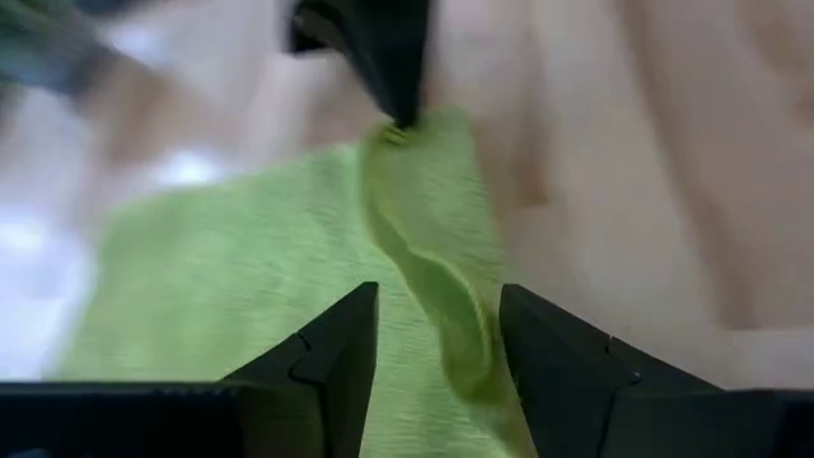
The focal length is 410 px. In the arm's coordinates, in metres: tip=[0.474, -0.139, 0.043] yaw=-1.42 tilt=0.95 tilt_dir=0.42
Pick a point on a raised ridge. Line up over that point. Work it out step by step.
Raised ridge: at (444, 317)
Where the gripper would land: (483, 348)
Error right in the picture ≈ -0.014 m
Error up in the picture ≈ 0.013 m
Picture right, in the arm's axes = (cos(yaw), sin(yaw)) = (cos(-1.42), sin(-1.42)) = (0.150, -0.989)
Picture up, in the arm's axes = (-sin(yaw), cos(yaw)) = (0.989, 0.150)
Move = error right × picture right + error up × picture up = -0.014 × (0.150, -0.989) + 0.013 × (0.989, 0.150) = (0.011, 0.016) m
New position = tip + move = (0.474, -0.139) + (0.011, 0.016) = (0.485, -0.123) m
Length of the move = √(0.011² + 0.016²) = 0.019 m
Lined up to begin with (within 0.02 m)? 0.019 < 0.02, so yes
